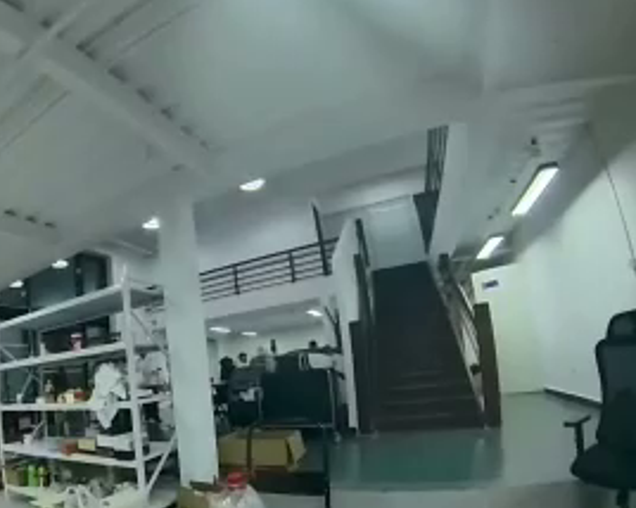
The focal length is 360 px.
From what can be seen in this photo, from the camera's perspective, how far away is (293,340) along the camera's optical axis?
9.401 m

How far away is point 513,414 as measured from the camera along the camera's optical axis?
4.100 metres

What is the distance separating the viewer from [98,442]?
6.557 feet

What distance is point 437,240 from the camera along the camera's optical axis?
21.452 feet

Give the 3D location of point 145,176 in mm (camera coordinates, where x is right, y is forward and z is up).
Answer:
(-1431, 2923, 731)

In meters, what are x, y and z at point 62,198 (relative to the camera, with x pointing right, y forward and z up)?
(-2.236, 2.768, 0.631)

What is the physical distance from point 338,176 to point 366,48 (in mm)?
6488

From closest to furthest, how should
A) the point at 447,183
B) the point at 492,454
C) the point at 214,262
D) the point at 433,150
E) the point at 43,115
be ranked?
the point at 43,115, the point at 492,454, the point at 447,183, the point at 433,150, the point at 214,262

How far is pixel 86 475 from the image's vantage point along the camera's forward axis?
8.078 ft

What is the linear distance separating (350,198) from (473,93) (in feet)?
24.895

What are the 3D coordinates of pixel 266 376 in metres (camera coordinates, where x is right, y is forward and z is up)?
(-0.529, 3.919, -1.369)

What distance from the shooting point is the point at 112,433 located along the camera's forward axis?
2.068 metres

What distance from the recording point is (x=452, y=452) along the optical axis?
2.870m

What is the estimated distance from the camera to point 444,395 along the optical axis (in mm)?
4419

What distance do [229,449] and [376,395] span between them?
2507 mm

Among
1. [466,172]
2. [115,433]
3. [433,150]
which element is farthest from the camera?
[433,150]

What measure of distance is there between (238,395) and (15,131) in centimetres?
402.4

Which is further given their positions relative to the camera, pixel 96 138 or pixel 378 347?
pixel 378 347

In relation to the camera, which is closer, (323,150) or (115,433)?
(115,433)

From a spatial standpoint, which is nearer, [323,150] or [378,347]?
[323,150]

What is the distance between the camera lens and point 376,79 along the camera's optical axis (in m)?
2.506

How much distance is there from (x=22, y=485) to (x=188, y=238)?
2.933 m

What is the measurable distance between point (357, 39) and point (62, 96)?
174.3cm
